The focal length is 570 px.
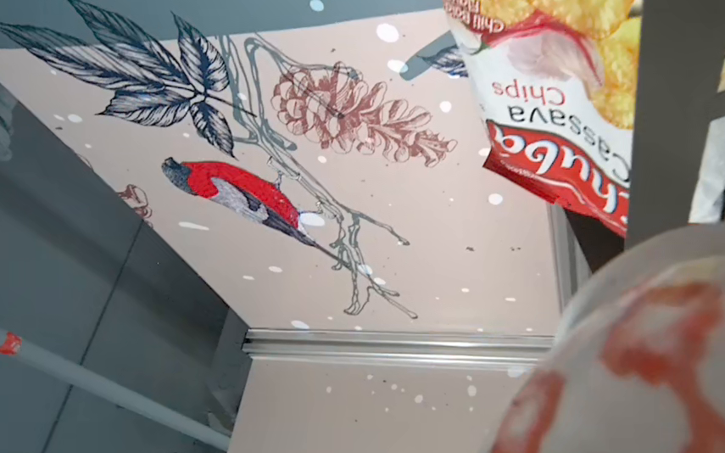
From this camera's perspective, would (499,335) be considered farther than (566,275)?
Yes

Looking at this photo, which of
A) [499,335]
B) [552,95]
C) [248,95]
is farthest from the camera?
[499,335]

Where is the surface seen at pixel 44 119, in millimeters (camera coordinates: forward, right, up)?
(648, -313, 103)

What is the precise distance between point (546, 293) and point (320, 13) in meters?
0.439

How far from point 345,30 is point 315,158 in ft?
0.543

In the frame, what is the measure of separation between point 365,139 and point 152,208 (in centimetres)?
32.7

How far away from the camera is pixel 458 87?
472mm

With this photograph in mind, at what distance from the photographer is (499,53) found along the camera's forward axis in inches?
11.22

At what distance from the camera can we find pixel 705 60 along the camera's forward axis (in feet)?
0.638

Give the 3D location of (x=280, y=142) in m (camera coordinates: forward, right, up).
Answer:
(0.589, -0.076, 0.079)

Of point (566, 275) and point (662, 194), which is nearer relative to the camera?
point (662, 194)

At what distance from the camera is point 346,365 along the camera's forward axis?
3.035ft

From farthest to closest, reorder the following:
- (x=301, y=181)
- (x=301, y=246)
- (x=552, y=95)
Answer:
(x=301, y=246) > (x=301, y=181) > (x=552, y=95)

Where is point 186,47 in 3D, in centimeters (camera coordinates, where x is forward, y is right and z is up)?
(51.6, -14.3, 14.2)

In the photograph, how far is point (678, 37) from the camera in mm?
185

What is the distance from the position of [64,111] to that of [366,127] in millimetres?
308

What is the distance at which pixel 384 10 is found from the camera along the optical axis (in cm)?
43.0

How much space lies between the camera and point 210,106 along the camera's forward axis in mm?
573

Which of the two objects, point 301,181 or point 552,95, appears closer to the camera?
point 552,95

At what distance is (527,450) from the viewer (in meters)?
0.066

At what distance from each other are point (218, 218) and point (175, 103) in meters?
0.186

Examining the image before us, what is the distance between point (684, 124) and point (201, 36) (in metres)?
0.398

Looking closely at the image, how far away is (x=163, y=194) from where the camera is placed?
2.354 feet
